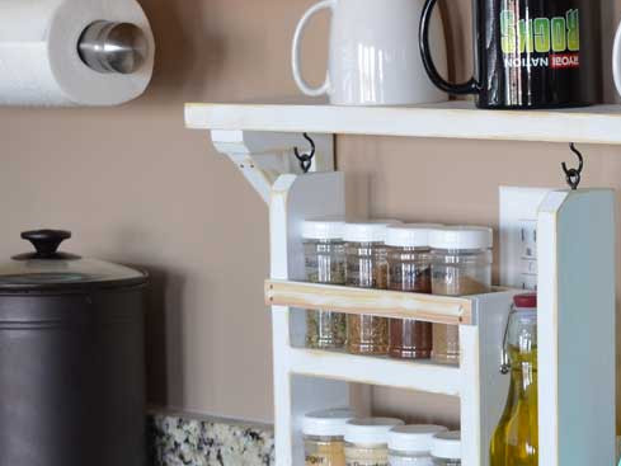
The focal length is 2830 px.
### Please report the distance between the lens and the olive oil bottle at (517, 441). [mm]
2008 millimetres

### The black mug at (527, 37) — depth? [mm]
1887 millimetres

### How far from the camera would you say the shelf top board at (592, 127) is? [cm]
184 centimetres

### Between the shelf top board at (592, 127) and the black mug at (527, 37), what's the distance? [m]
0.09 metres

